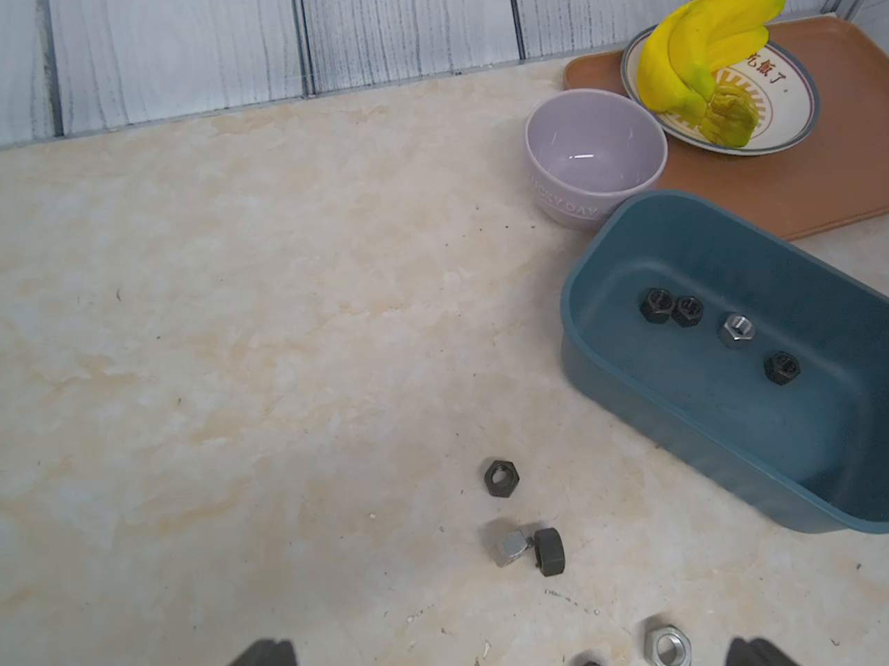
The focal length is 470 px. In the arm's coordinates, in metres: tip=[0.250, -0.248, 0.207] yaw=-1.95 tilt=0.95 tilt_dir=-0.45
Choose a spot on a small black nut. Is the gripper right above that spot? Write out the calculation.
Small black nut: at (502, 474)
Spot straight below the gripper: (464, 646)
Error right in the image ≈ 0.023 m
Error up in the image ≈ 0.094 m
Image right, in the arm's axes = (cos(yaw), sin(yaw)) = (cos(-1.95), sin(-1.95)) = (-0.370, -0.929)
Image up, in the arm's axes = (-sin(yaw), cos(yaw)) = (0.929, -0.370)
Move = error right * image right + error up * image up = 0.023 * (-0.370, -0.929) + 0.094 * (0.929, -0.370) = (0.079, -0.056) m
New position = tip + move = (0.250, -0.248) + (0.079, -0.056) = (0.329, -0.304) m
Distance to move = sqrt(0.079^2 + (-0.056)^2) = 0.097 m
Lined up (within 0.02 m)? 0.097 >= 0.02, so no
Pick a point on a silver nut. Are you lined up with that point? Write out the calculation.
Silver nut: at (669, 645)
Spot straight below the gripper: (464, 646)
Error right in the image ≈ 0.120 m
Error up in the image ≈ 0.001 m
Image right, in the arm's axes = (cos(yaw), sin(yaw)) = (cos(-1.95), sin(-1.95)) = (-0.370, -0.929)
Image up, in the arm's axes = (-sin(yaw), cos(yaw)) = (0.929, -0.370)
Move = error right * image right + error up * image up = 0.120 * (-0.370, -0.929) + 0.001 * (0.929, -0.370) = (-0.043, -0.112) m
New position = tip + move = (0.250, -0.248) + (-0.043, -0.112) = (0.207, -0.360) m
Distance to move = sqrt((-0.043)^2 + (-0.112)^2) = 0.120 m
Lined up (within 0.02 m)? 0.120 >= 0.02, so no
